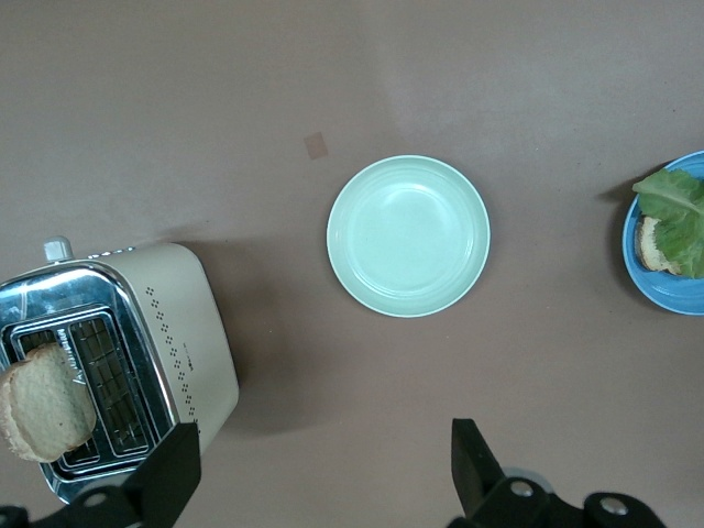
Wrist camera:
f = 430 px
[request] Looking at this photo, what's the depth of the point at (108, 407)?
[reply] That's 42.2cm.
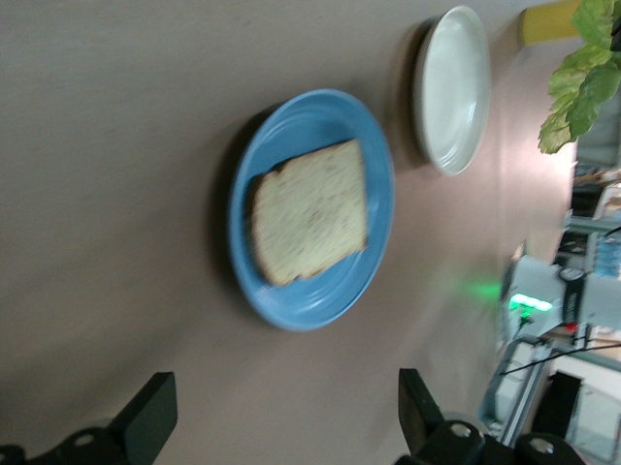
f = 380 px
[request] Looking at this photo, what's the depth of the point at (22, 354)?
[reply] That's 19.2cm.
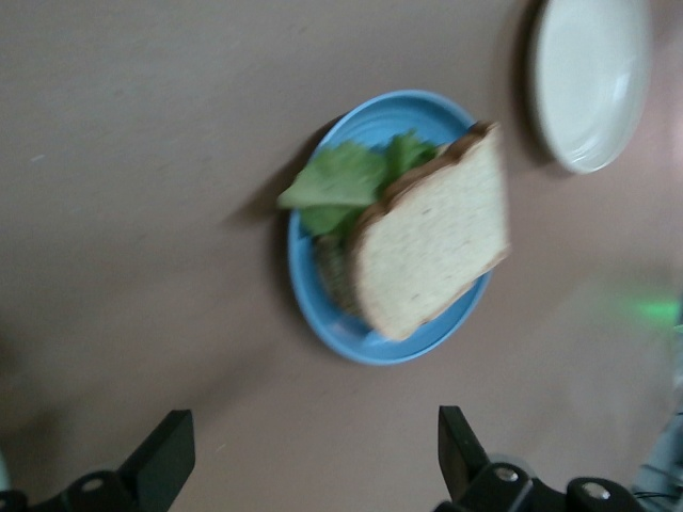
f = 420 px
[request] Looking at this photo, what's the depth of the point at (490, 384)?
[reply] That's 43.7cm.
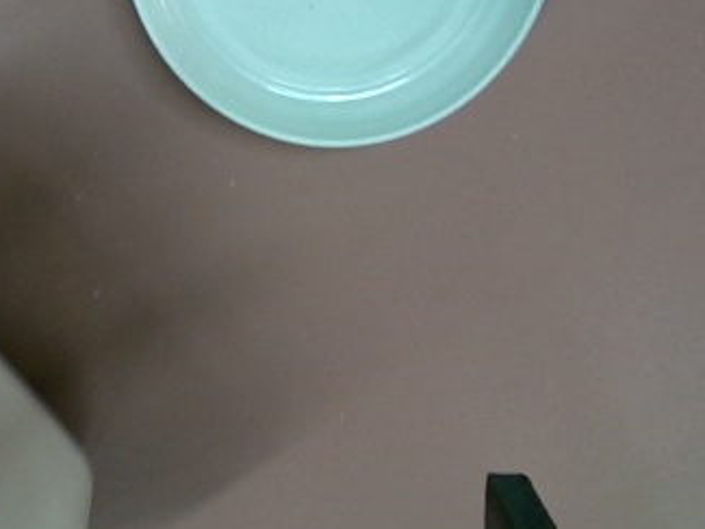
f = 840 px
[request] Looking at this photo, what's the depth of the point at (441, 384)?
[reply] That's 50.9cm.
